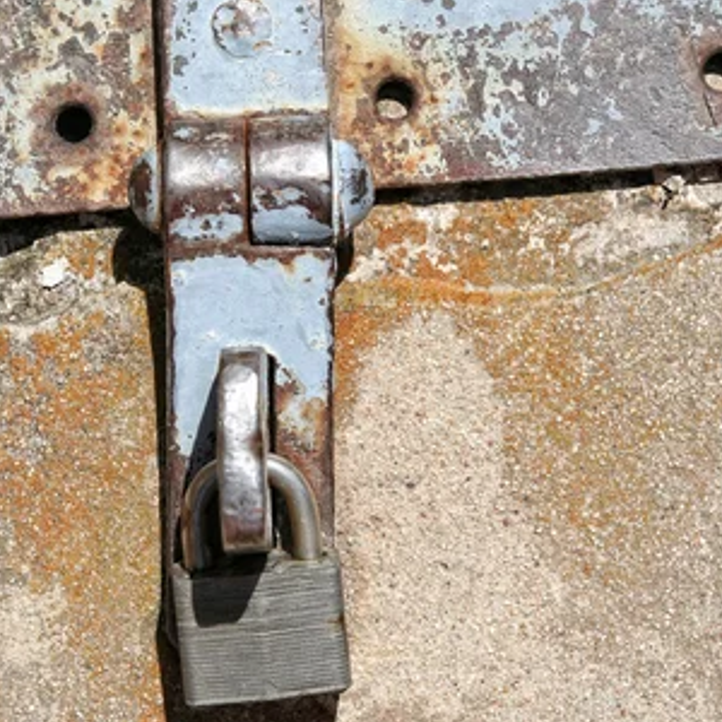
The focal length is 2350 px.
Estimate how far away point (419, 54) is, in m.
0.604
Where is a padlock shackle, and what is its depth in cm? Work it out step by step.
Position in the image: (280, 484)
Opposite edges: (181, 516), (316, 506)
Size in pixels = √((316 − 181)² + (516 − 506)²) = 135 px
Actual size ≈ 3.2 cm
Depth = focal length × actual size / size in pixels = 2350 × 3.2 / 135 = 55.7 cm
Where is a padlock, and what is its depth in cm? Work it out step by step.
Position in the image: (258, 605)
Opposite edges: (263, 699), (268, 456)
Size in pixels = √((268 − 263)² + (699 − 456)²) = 243 px
Actual size ≈ 5.9 cm
Depth = focal length × actual size / size in pixels = 2350 × 5.9 / 243 = 57.1 cm
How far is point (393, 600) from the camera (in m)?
0.597
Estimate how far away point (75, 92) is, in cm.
60.4
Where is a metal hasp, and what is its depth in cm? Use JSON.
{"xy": [241, 188], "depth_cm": 57.3}
